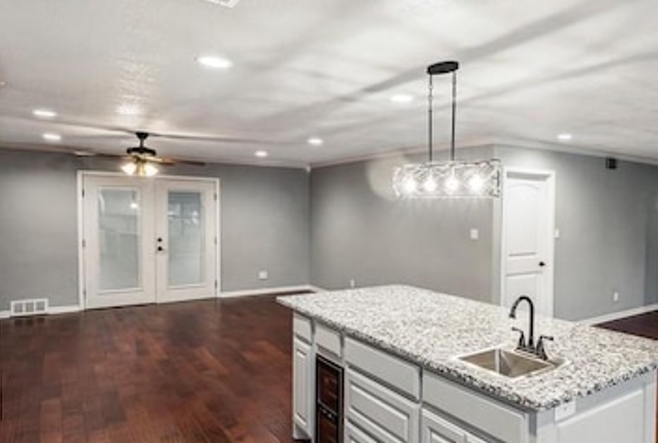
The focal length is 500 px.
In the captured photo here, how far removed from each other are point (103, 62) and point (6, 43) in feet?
1.41

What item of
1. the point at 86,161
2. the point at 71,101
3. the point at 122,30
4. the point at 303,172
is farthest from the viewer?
the point at 303,172

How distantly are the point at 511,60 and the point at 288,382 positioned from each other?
3299 mm

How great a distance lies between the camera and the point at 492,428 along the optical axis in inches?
68.1

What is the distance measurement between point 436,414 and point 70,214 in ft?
24.2

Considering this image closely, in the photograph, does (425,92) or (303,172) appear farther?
(303,172)

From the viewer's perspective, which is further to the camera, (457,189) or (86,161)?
(86,161)

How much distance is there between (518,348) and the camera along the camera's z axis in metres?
2.16

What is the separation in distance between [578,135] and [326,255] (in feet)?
16.7

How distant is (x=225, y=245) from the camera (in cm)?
908

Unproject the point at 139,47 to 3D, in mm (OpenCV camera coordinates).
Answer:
(-938, -905, 2906)

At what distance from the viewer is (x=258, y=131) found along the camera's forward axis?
18.8 ft

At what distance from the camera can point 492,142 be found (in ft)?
17.7

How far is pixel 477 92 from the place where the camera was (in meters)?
3.35

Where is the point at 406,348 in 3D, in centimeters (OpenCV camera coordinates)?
(36, 57, 221)

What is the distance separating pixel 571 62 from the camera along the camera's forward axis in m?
2.55

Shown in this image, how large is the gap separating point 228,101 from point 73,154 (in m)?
4.41

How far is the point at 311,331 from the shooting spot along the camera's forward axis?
10.3 feet

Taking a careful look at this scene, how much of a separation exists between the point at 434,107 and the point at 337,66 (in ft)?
4.08

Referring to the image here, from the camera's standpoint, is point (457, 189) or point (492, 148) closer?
point (457, 189)

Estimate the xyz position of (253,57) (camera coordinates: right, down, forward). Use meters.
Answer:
(-0.37, -0.90, 2.92)

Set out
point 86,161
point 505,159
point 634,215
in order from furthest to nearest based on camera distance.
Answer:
point 86,161 > point 634,215 > point 505,159

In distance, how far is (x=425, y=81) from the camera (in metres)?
3.15
